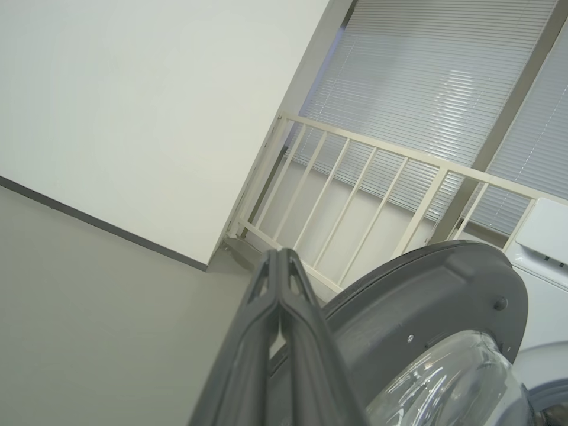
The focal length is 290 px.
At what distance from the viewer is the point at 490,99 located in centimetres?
132.7

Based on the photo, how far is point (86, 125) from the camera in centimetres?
134.9

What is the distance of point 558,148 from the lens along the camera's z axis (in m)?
1.17

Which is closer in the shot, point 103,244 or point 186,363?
point 186,363

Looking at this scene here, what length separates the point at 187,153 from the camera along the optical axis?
4.726ft

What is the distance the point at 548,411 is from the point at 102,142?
5.678ft

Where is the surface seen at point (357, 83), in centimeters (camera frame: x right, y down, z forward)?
(43.8, -77.0, 169.3)

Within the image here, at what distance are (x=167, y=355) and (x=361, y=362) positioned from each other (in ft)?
2.79

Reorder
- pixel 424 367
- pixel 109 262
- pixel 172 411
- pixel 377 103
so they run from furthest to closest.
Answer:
1. pixel 377 103
2. pixel 109 262
3. pixel 172 411
4. pixel 424 367

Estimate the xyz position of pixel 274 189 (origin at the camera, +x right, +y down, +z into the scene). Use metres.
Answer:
(-0.064, -0.148, 1.829)

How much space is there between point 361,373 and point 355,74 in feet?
5.96

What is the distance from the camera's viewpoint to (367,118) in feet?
5.38

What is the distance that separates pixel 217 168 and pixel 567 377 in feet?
4.57

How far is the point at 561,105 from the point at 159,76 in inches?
71.23

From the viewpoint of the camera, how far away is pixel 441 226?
1.32m

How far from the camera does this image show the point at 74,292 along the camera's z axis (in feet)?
3.11

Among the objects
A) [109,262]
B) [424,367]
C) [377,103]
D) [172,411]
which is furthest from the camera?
[377,103]

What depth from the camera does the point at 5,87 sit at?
1.26 m

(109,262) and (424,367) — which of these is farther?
(109,262)

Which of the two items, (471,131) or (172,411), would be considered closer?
(172,411)

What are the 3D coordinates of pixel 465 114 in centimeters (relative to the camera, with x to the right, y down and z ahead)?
(89.1, -48.2, 137.7)

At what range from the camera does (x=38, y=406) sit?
22.95 inches

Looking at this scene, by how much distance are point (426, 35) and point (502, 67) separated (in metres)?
0.43
